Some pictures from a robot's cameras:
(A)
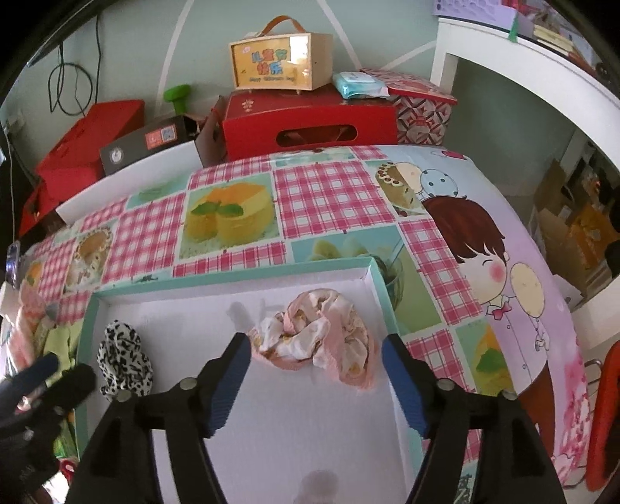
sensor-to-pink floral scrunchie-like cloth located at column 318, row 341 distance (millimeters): 147
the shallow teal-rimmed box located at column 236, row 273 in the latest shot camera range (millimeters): 186
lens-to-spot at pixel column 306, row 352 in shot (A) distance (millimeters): 145
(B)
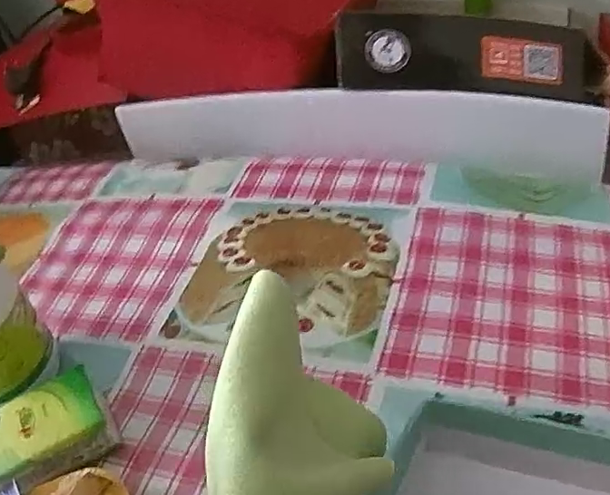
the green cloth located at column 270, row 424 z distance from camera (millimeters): 106
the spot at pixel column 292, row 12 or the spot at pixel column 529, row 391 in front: spot at pixel column 529, row 391
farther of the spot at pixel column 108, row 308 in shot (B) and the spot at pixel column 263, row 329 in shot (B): spot at pixel column 108, row 308 in shot (B)
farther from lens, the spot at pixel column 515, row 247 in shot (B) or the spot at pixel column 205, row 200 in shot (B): spot at pixel column 205, row 200 in shot (B)
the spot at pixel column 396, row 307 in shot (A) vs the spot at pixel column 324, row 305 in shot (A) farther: spot at pixel column 396, row 307 in shot (A)
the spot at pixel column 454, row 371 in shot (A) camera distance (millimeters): 160
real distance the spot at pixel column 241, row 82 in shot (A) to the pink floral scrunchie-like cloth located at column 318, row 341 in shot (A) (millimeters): 562
